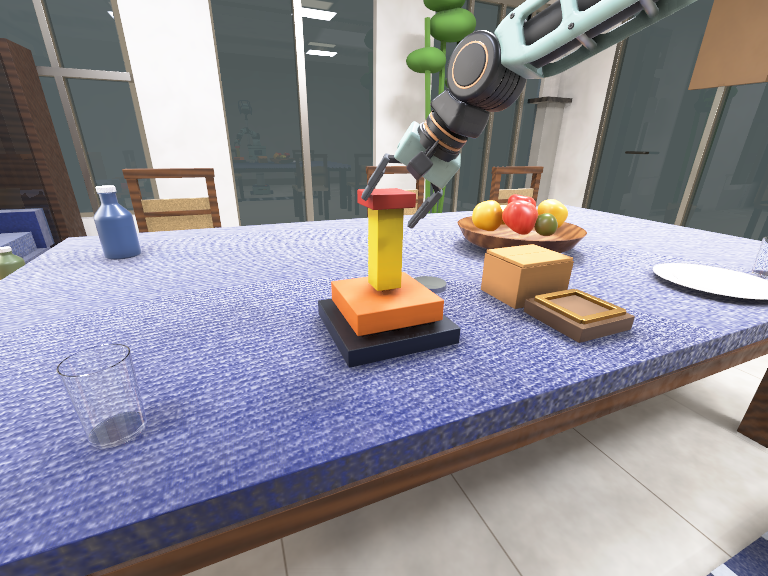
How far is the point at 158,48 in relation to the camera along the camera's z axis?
2943 mm

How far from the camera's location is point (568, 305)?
77.4cm

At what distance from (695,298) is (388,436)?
0.914m

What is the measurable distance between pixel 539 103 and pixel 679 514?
15.217ft

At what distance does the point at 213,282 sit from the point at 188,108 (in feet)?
9.784

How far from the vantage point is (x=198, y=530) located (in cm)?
38.9

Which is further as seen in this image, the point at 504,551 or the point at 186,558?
the point at 504,551

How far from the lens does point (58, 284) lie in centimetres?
93.4

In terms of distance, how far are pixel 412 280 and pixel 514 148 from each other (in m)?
4.572

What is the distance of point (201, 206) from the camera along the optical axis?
219.7cm

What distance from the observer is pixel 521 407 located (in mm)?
542

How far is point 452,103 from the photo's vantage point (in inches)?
17.66

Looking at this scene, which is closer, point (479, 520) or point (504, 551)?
point (504, 551)

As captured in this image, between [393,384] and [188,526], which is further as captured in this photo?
[393,384]

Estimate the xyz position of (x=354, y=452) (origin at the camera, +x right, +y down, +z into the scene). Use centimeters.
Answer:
(-3.6, 20.3, 44.1)

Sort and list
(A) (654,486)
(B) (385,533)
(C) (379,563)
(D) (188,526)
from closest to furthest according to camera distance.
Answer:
(D) (188,526) → (C) (379,563) → (B) (385,533) → (A) (654,486)

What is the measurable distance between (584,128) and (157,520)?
5221mm

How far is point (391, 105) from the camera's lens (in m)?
3.831

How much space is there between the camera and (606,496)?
1.218 meters

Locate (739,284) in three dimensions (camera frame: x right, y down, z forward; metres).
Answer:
(0.984, -0.010, 0.990)

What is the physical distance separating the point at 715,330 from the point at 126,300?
1308 millimetres

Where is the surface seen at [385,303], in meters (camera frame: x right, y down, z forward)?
(0.003, 0.028, 0.645)

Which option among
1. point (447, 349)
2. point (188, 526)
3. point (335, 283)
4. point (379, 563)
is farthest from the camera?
point (379, 563)
